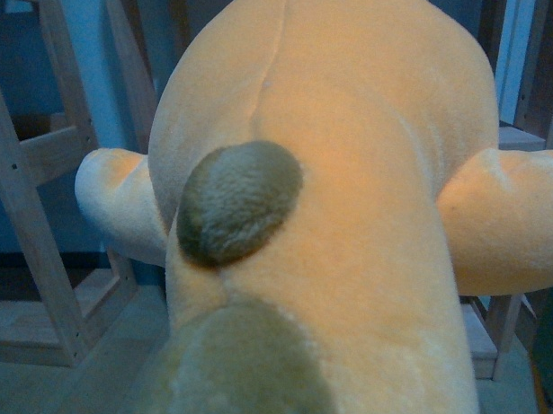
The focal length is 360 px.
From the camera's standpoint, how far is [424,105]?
0.297ft

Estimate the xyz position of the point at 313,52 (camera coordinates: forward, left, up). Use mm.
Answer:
(87, -9, 37)

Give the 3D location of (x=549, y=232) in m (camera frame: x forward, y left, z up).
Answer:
(0.090, -0.069, -0.006)

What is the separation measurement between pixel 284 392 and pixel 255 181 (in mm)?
34

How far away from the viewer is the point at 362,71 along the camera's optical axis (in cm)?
8.5

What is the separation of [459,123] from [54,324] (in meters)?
0.87

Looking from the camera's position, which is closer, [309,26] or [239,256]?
[239,256]

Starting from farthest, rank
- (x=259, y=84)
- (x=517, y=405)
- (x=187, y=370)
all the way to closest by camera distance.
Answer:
(x=517, y=405)
(x=259, y=84)
(x=187, y=370)

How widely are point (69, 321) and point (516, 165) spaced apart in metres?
0.87

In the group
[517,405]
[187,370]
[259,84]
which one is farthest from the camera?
[517,405]

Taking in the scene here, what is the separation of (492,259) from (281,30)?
8.2 centimetres

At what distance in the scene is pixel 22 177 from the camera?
2.157ft

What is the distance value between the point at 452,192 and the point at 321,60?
50 millimetres

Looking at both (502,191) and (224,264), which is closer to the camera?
(224,264)

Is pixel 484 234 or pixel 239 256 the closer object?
pixel 239 256

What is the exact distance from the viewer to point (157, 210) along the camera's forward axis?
0.11 meters

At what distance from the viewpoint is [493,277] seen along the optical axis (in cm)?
9.9

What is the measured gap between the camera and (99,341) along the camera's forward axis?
32.98 inches

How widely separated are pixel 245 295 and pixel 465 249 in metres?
0.07

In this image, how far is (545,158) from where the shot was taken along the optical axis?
0.10m

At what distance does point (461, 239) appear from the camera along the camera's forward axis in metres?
0.10

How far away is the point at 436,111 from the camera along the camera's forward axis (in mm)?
93

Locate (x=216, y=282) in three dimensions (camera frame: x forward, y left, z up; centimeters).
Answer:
(6.6, 1.1, -1.4)
